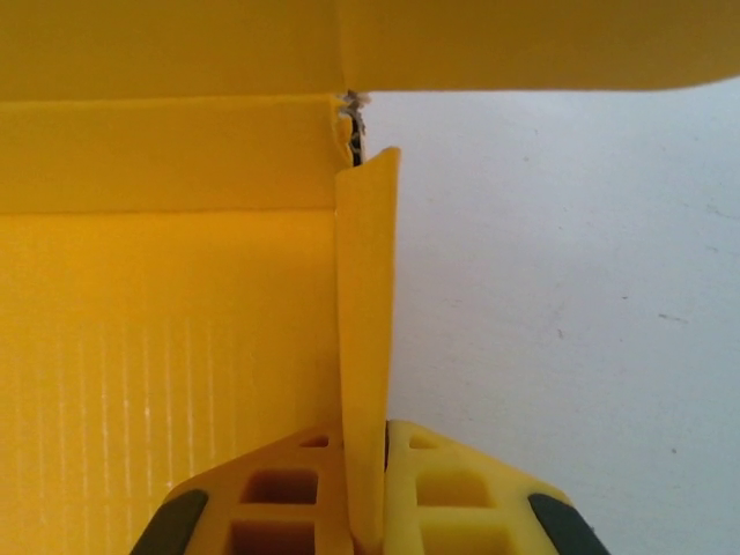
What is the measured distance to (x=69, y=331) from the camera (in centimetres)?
10.9

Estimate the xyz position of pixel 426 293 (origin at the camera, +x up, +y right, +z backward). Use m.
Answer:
(-0.004, 0.014, -0.115)

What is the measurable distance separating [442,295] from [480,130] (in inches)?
1.79

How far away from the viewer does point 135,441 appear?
107 mm

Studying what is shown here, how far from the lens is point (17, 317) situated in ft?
0.357

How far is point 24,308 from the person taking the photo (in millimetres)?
109

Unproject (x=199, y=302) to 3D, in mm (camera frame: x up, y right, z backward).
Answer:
(-6, -42, -111)

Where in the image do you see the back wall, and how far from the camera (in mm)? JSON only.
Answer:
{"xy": [175, 150], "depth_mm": 90}

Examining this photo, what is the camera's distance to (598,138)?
0.121 meters

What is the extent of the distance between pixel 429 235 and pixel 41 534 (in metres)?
0.116

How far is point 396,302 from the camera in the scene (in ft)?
0.374

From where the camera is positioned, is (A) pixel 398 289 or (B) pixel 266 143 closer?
(B) pixel 266 143

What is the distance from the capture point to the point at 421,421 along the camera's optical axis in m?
0.111

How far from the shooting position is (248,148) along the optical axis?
3.58 inches

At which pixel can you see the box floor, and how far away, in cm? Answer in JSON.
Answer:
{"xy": [162, 371], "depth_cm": 10.9}

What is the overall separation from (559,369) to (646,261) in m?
0.037

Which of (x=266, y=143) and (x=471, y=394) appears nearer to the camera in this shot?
(x=266, y=143)

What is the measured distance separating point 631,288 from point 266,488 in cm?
10.1
